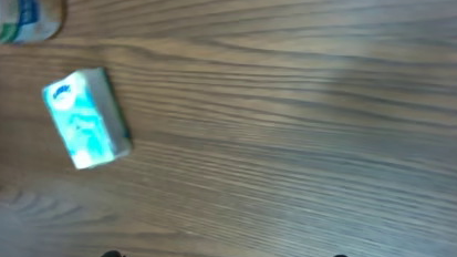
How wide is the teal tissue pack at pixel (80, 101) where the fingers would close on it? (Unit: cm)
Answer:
5.3 centimeters
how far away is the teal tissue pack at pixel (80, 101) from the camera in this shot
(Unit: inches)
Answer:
10.9 inches
